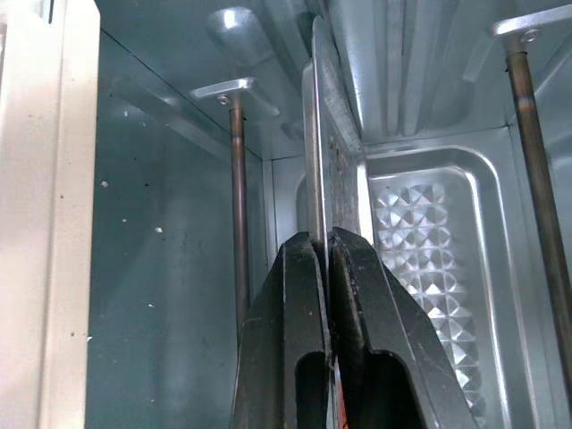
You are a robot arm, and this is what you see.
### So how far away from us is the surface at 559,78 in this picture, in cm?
15.5 cm.

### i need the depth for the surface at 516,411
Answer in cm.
23.1 cm.

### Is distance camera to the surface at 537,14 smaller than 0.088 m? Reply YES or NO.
NO.

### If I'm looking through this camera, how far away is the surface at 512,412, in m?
0.232 m.

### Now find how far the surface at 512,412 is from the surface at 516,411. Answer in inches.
0.1 in.

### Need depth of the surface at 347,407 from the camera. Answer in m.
0.065 m.

